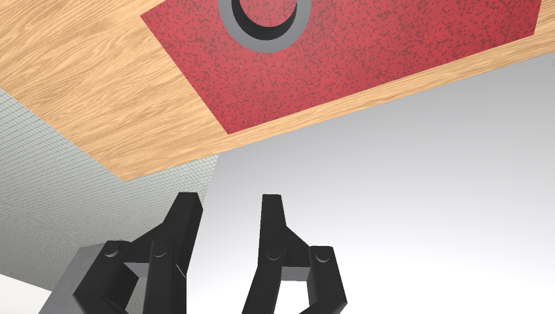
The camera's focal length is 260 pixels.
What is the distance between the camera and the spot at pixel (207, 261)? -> 73.0 cm.
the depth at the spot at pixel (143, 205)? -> 184.6 cm.
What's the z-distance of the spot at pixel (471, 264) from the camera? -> 47.2 cm.
